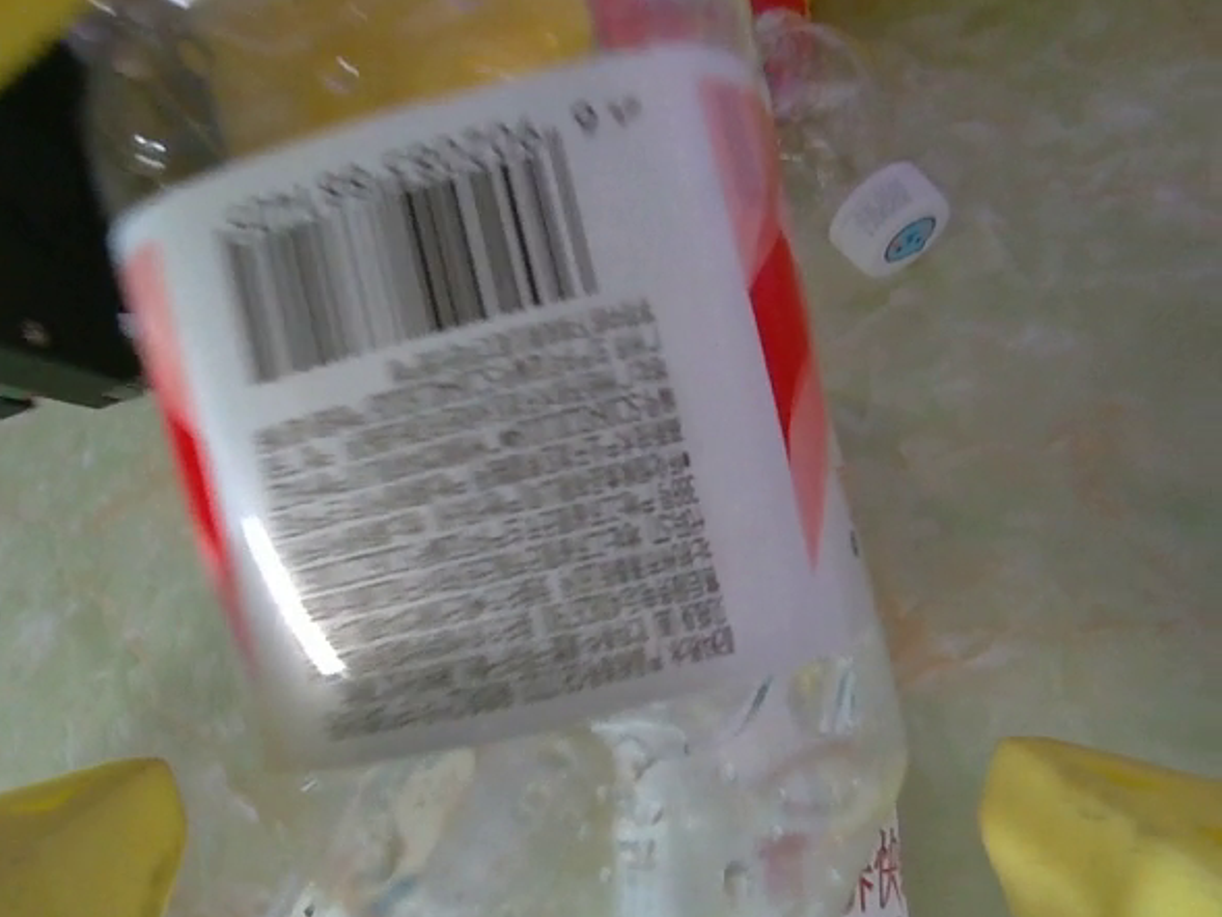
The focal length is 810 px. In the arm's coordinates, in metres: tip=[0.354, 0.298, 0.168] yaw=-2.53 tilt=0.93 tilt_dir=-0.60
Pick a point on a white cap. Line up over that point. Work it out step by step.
White cap: pixel (893, 216)
Spot straight below the gripper: (763, 801)
Error right in the picture ≈ 0.049 m
Error up in the picture ≈ 0.153 m
Picture right, in the arm's axes = (cos(yaw), sin(yaw)) = (cos(-2.53), sin(-2.53)) = (-0.819, -0.574)
Picture up, in the arm's axes = (-sin(yaw), cos(yaw)) = (0.574, -0.819)
Move = error right × picture right + error up × picture up = 0.049 × (-0.819, -0.574) + 0.153 × (0.574, -0.819) = (0.048, -0.153) m
Target = tip + move = (0.354, 0.298) + (0.048, -0.153) = (0.402, 0.145) m
Distance to move = √(0.048² + (-0.153)²) = 0.160 m
Lined up before the move (within 0.02 m)? 0.160 ≥ 0.02, so no
